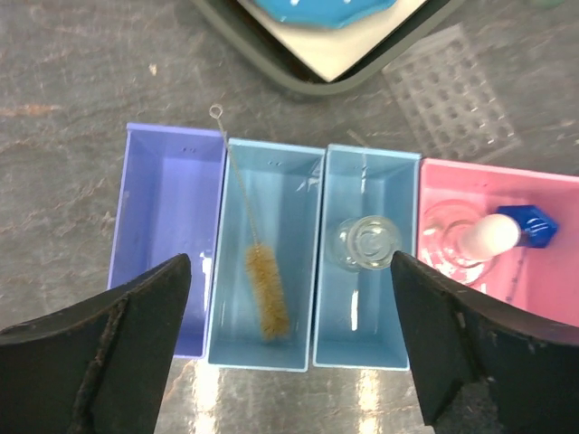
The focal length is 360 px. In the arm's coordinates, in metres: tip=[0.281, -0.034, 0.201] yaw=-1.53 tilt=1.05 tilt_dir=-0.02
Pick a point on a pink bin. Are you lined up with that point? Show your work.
Pink bin: pixel (545, 293)
Spot straight below the gripper: (275, 270)
Error right in the picture: about 0.253 m
Error up in the picture: about -0.023 m
Picture right, in the arm's axes = (cos(yaw), sin(yaw)) = (cos(-1.53), sin(-1.53)) = (0.041, -0.999)
Picture up, in the arm's axes = (-sin(yaw), cos(yaw)) = (0.999, 0.041)
Move = error right * picture right + error up * picture up = 0.253 * (0.041, -0.999) + (-0.023) * (0.999, 0.041) = (-0.013, -0.254) m
Target = tip + move = (0.281, -0.034) + (-0.013, -0.254) = (0.268, -0.288) m
Length of the move = sqrt((-0.013)^2 + (-0.254)^2) = 0.254 m
Lined up (within 0.02 m)? 0.254 >= 0.02, so no
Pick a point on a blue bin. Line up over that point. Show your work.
Blue bin: pixel (356, 332)
Spot straight below the gripper: (275, 270)
Error right in the picture: about 0.078 m
Error up in the picture: about -0.056 m
Picture right, in the arm's axes = (cos(yaw), sin(yaw)) = (cos(-1.53), sin(-1.53)) = (0.041, -0.999)
Picture up, in the arm's axes = (-sin(yaw), cos(yaw)) = (0.999, 0.041)
Move = error right * picture right + error up * picture up = 0.078 * (0.041, -0.999) + (-0.056) * (0.999, 0.041) = (-0.053, -0.080) m
Target = tip + move = (0.281, -0.034) + (-0.053, -0.080) = (0.228, -0.114) m
Length of the move = sqrt((-0.053)^2 + (-0.080)^2) = 0.096 m
Lined up to begin with (within 0.02 m)? 0.096 >= 0.02, so no
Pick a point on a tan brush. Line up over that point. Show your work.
Tan brush: pixel (262, 268)
Spot straight below the gripper: (275, 270)
Error right in the picture: about -0.010 m
Error up in the picture: about 0.001 m
Picture right, in the arm's axes = (cos(yaw), sin(yaw)) = (cos(-1.53), sin(-1.53)) = (0.041, -0.999)
Picture up, in the arm's axes = (-sin(yaw), cos(yaw)) = (0.999, 0.041)
Move = error right * picture right + error up * picture up = -0.010 * (0.041, -0.999) + 0.001 * (0.999, 0.041) = (0.001, 0.010) m
Target = tip + move = (0.281, -0.034) + (0.001, 0.010) = (0.282, -0.024) m
Length of the move = sqrt(0.001^2 + 0.010^2) = 0.010 m
Lined up to begin with (within 0.02 m)? 0.010 < 0.02, so yes
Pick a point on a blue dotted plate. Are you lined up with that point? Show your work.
Blue dotted plate: pixel (330, 14)
Spot straight below the gripper: (275, 270)
Error right in the picture: about 0.048 m
Error up in the picture: about 0.226 m
Picture right, in the arm's axes = (cos(yaw), sin(yaw)) = (cos(-1.53), sin(-1.53)) = (0.041, -0.999)
Picture up, in the arm's axes = (-sin(yaw), cos(yaw)) = (0.999, 0.041)
Move = error right * picture right + error up * picture up = 0.048 * (0.041, -0.999) + 0.226 * (0.999, 0.041) = (0.228, -0.039) m
Target = tip + move = (0.281, -0.034) + (0.228, -0.039) = (0.509, -0.073) m
Length of the move = sqrt(0.228^2 + (-0.039)^2) = 0.231 m
Lined up (within 0.02 m)? 0.231 >= 0.02, so no
